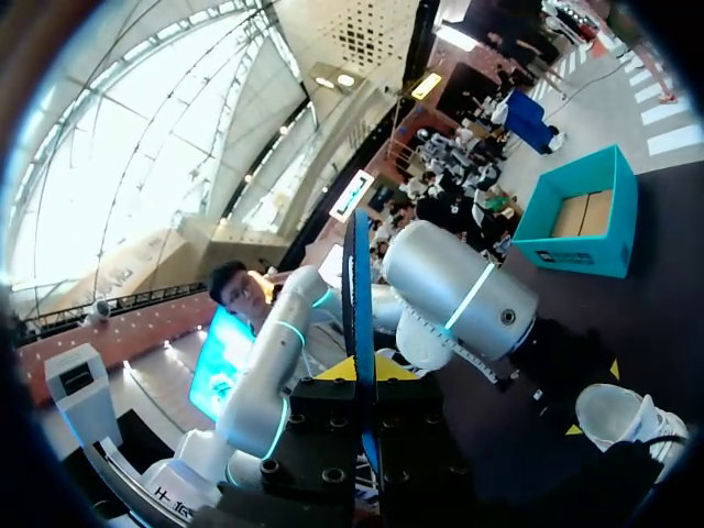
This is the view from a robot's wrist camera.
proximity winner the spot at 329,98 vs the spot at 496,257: The spot at 496,257
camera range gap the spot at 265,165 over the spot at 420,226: 4.72 m
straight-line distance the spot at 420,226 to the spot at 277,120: 5.97 m
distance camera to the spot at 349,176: 6.91 m
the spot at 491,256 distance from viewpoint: 1.77 m
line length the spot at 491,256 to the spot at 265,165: 5.45 m
